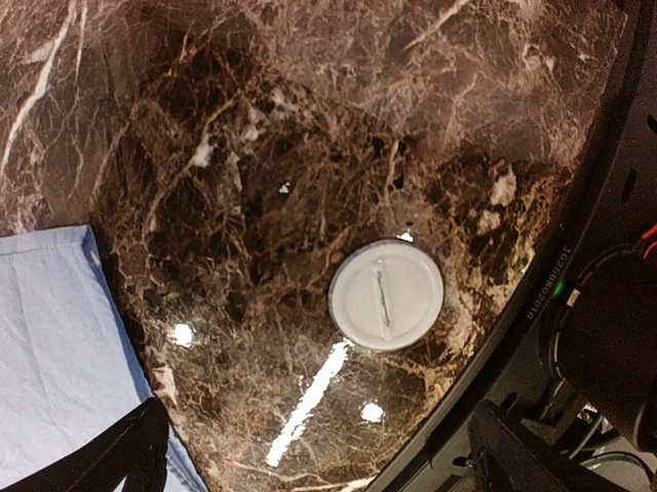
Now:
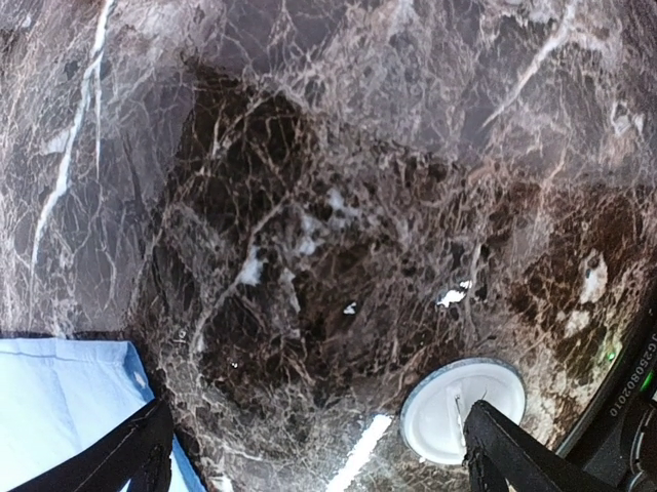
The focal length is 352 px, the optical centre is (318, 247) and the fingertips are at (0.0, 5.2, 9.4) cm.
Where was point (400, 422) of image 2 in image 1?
[328, 300]
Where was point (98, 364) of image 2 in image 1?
[57, 249]
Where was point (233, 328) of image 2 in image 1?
[183, 206]
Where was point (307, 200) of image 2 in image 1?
[254, 96]
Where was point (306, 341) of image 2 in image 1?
[245, 218]
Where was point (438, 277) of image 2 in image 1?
[361, 165]
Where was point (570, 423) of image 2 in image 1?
[489, 323]
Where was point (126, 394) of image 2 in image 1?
[81, 277]
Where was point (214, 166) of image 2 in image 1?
[180, 69]
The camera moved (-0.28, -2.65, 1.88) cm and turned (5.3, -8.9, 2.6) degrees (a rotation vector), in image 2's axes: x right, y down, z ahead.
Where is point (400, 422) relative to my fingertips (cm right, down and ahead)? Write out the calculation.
Match in image 1: (328, 300)
Lens distortion: too large to triangulate
Depth ≈ 10.3 cm
Right of the camera ≈ 2.7 cm
Down from the camera ≈ 5.7 cm
From the fingertips = (right, down, depth) - fingertips = (2.7, 5.7, 10.3) - (0.0, 5.2, 9.4) = (2.7, 0.5, 0.9) cm
Between the fingers? maybe
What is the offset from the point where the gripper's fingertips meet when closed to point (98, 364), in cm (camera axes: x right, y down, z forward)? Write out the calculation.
Match in image 1: (57, 249)
Lens distortion: too large to triangulate
Depth ≈ 10.6 cm
Right of the camera ≈ -8.0 cm
Down from the camera ≈ 4.3 cm
From the fingertips = (right, down, depth) - fingertips = (-8.0, 4.3, 10.6) - (0.0, 5.2, 9.4) = (-8.0, -0.9, 1.2) cm
Between the fingers? no
